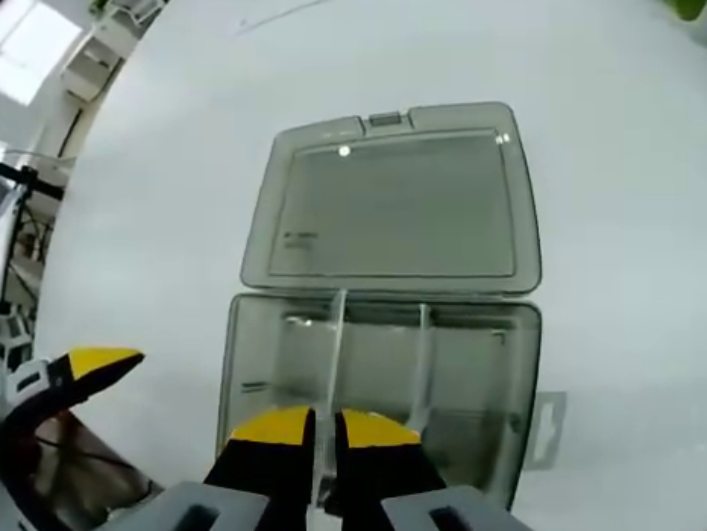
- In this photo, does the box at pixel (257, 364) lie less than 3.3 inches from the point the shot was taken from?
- no
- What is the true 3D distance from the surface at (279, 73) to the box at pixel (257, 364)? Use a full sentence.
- The surface at (279, 73) and the box at pixel (257, 364) sit about 10.9 inches from each other.
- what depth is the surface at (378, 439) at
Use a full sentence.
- The range from the camera to the surface at (378, 439) is 3.4 inches.
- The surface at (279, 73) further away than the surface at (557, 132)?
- yes
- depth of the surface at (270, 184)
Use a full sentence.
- From the lens, the surface at (270, 184) is about 8.0 inches away.
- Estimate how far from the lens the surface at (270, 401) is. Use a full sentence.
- The surface at (270, 401) has a depth from the camera of 7.7 inches.
